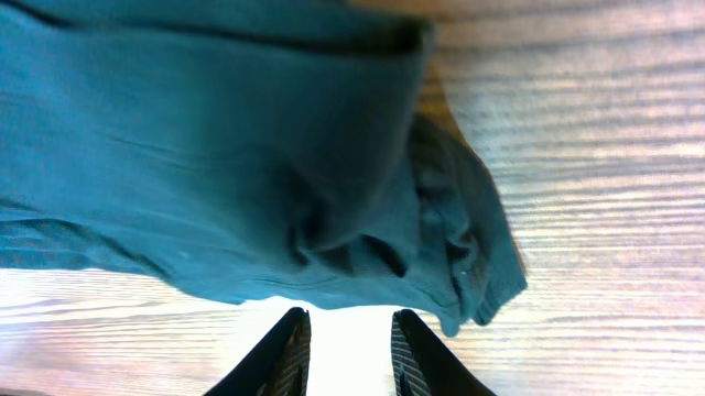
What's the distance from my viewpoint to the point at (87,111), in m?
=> 0.126 m
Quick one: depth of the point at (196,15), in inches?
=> 4.0 in
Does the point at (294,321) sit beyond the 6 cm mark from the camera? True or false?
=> true
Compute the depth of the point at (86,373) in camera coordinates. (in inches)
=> 12.9 in
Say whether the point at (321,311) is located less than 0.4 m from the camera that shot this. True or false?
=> true
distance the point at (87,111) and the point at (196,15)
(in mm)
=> 59 mm
